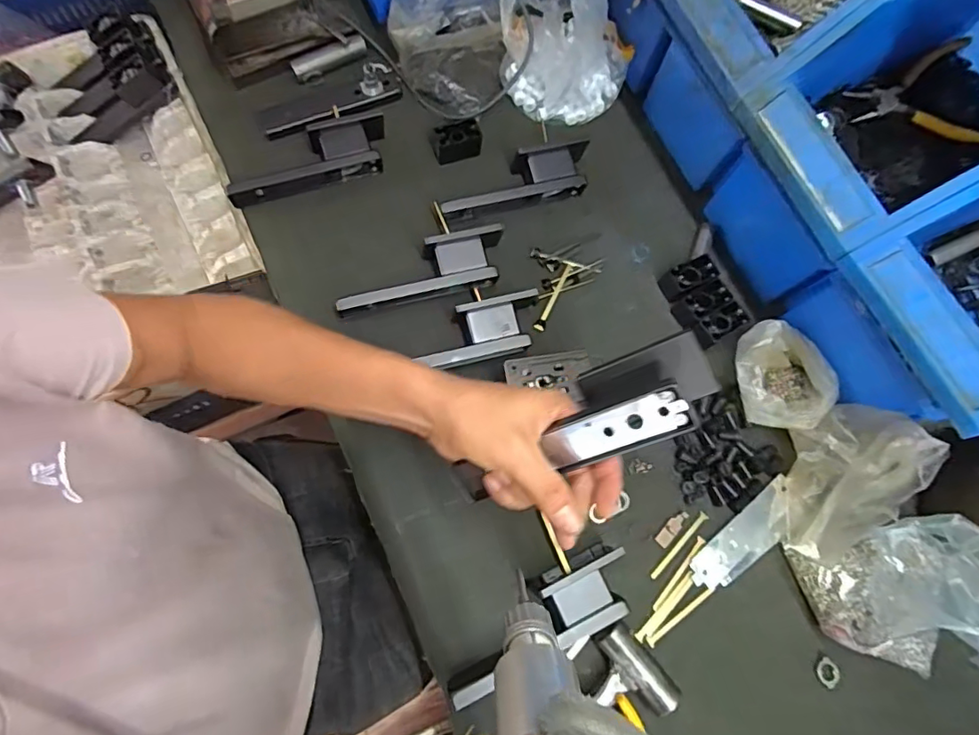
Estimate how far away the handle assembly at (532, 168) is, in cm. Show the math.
Opposite edges: (434, 206), (580, 172)
Physical size ≈ 16.7 cm
Apparent size = √((580 - 434)² + (206 - 172)²) = 150 px
Focal length ≈ 530 px
Distance = focal length × physical size / apparent size = 530 × 16.7 / 150 = 59.0 cm
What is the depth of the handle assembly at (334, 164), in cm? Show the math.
Opposite edges: (227, 192), (379, 152)
Physical size ≈ 17.3 cm
Apparent size = √((379 - 227)² + (192 - 152)²) = 157 px
Distance = focal length × physical size / apparent size = 530 × 17.3 / 157 = 58.4 cm
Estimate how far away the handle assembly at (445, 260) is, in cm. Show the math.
Opposite edges: (334, 306), (495, 268)
Physical size ≈ 17.3 cm
Apparent size = √((495 - 334)² + (306 - 268)²) = 165 px
Distance = focal length × physical size / apparent size = 530 × 17.3 / 165 = 55.6 cm
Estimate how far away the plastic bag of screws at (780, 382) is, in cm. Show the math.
Opposite edges: (786, 322), (786, 430)
Physical size ≈ 10.9 cm
Apparent size = 430 - 322 = 108 px
Distance = focal length × physical size / apparent size = 530 × 10.9 / 108 = 53.5 cm
